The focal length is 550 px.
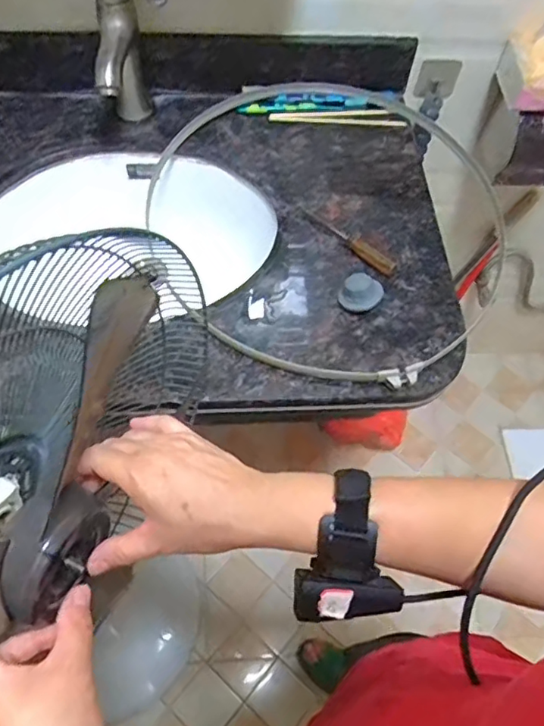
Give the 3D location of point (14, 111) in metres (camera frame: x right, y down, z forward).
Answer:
(-0.363, -0.355, 0.784)

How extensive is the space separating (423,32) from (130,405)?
0.669 metres

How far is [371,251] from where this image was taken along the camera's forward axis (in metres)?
0.678

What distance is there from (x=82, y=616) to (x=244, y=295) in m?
0.398

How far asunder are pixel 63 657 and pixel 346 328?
0.423m

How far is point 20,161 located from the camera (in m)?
0.737

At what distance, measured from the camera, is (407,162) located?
76.6cm

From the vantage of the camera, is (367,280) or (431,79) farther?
(431,79)

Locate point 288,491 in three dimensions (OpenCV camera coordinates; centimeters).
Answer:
(1.0, 8.3, 35.7)

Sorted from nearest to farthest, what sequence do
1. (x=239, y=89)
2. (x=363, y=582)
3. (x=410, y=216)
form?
(x=363, y=582)
(x=410, y=216)
(x=239, y=89)

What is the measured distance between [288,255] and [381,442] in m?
0.919

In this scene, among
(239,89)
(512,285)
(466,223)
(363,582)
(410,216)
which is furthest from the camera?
(512,285)

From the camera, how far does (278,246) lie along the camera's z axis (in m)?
0.691

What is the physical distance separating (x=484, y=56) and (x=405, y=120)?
0.452ft

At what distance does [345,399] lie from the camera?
1.922 feet

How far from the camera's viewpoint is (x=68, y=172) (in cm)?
81.0

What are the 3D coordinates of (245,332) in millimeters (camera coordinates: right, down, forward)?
(-30, -35, 625)

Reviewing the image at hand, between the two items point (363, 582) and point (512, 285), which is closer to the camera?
point (363, 582)

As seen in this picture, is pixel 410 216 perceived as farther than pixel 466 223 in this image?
No

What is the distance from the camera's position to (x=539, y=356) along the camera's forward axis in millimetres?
1729

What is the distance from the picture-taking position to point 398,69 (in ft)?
2.611

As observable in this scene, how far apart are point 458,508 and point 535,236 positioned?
108.3cm

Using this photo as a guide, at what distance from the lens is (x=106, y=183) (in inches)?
32.23
